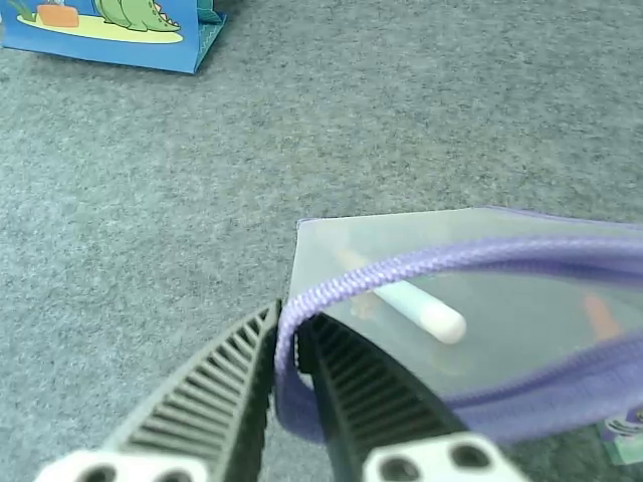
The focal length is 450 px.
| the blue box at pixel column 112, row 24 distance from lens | 39.4 centimeters |
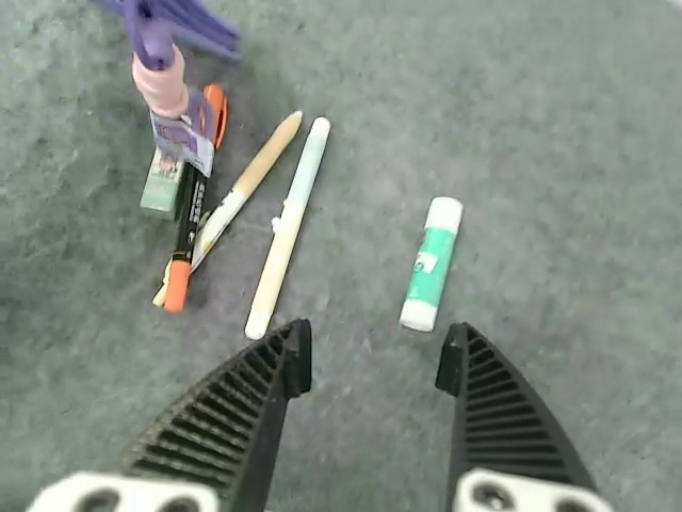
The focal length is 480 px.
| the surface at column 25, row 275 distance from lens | 25.1 centimeters |
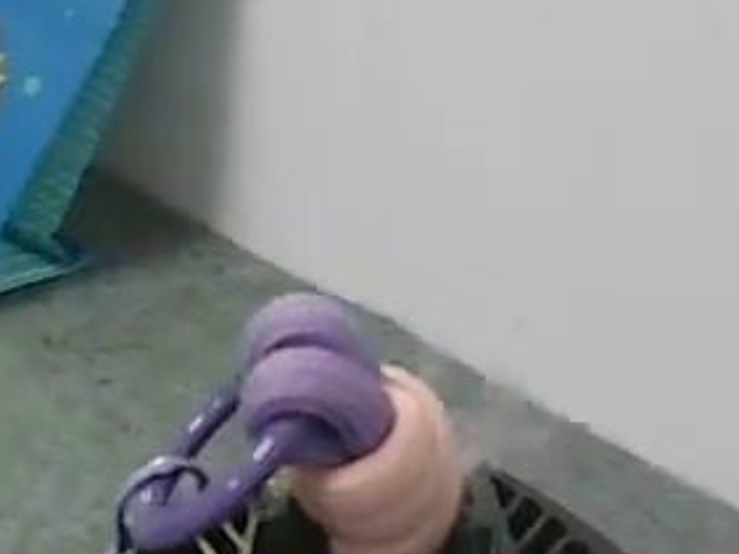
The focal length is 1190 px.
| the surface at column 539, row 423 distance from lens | 52.7 centimeters |
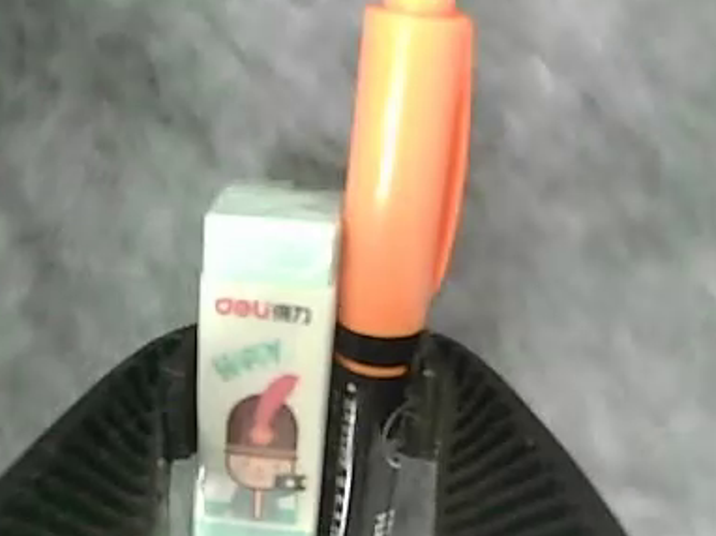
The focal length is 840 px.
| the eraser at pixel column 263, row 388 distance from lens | 11.2 centimeters |
